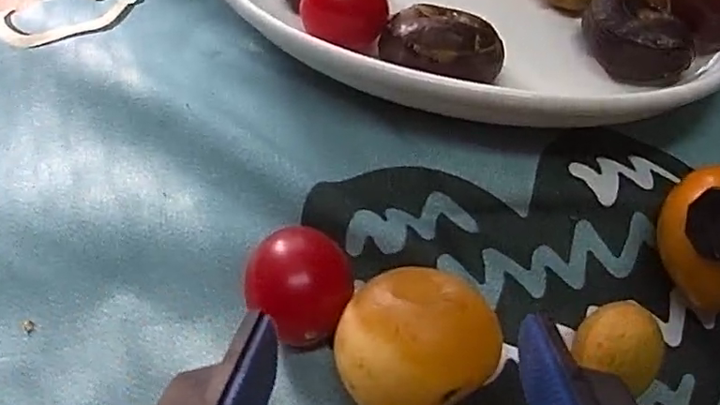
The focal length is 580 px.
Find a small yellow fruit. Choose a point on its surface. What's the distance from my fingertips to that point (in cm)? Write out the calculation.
Where the fingertips would meet: at (394, 323), depth ≈ 13.1 cm
Small yellow fruit: at (419, 338), depth ≈ 12.2 cm
Ahead = object depth - fingertip depth = 12.2 - 13.1 = -0.9 cm
Right of the fingertips ≈ 0.5 cm
Down from the fingertips ≈ 0.1 cm
Distance = sqrt(ahead^2 + right^2 + down^2) = sqrt((-0.9)^2 + 0.5^2 + 0.1^2) = 1.0 cm
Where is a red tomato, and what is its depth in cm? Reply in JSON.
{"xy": [346, 8], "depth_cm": 19.1}
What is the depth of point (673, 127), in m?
0.21
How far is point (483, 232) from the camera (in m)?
0.17
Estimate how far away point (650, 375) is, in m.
0.13
